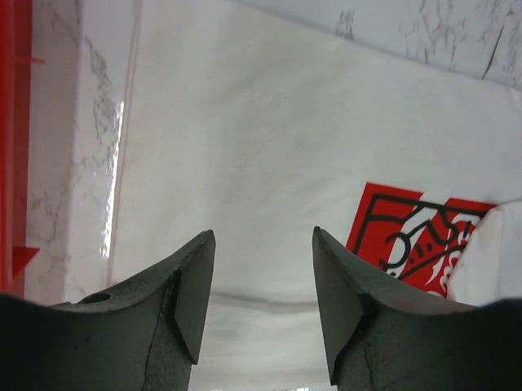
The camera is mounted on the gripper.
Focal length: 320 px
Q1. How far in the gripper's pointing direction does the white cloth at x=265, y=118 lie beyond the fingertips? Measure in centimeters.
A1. Approximately 14.5 cm

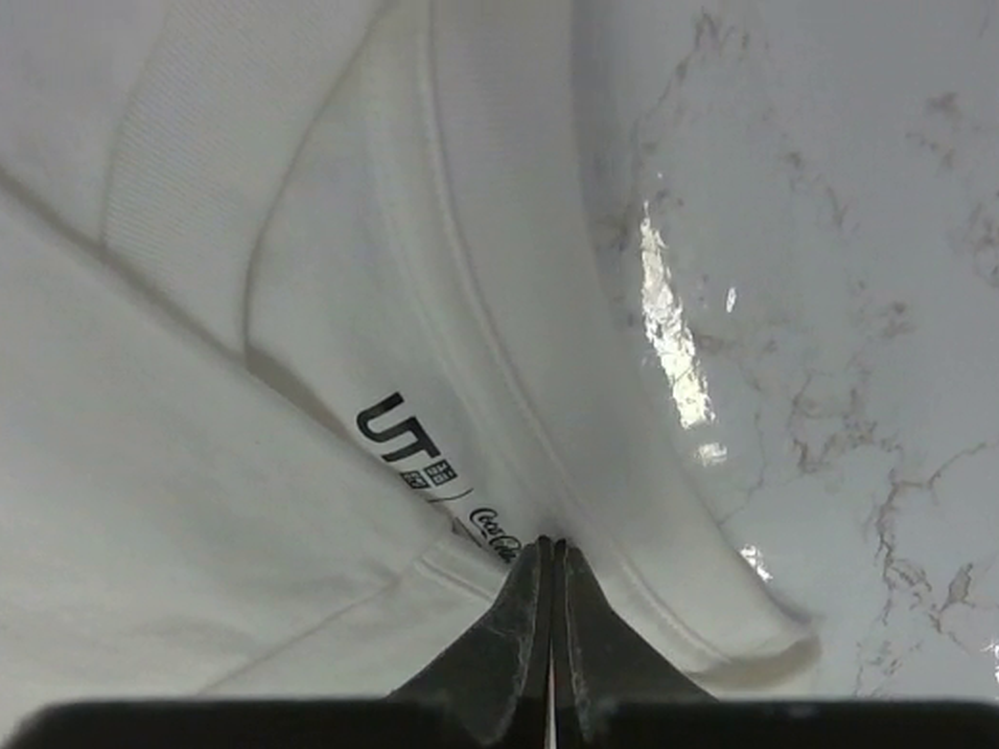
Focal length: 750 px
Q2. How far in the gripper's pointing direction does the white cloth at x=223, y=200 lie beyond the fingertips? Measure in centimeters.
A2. Approximately 2.4 cm

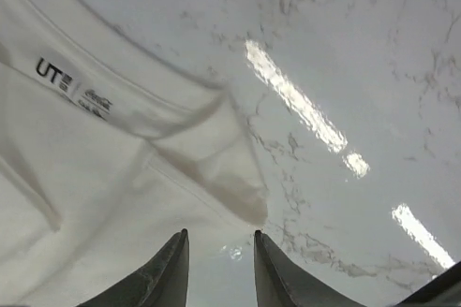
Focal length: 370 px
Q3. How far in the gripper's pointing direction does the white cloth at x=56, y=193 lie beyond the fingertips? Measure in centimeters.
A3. Approximately 8.1 cm

